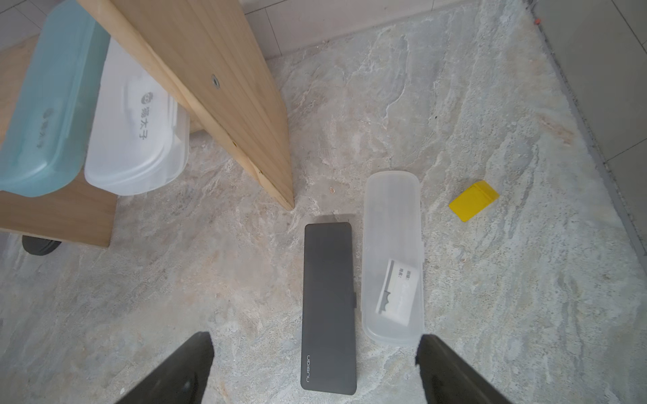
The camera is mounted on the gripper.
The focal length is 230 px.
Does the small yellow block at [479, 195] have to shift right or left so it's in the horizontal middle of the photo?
left
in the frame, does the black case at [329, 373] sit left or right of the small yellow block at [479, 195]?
left
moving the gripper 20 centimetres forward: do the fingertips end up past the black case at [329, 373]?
yes
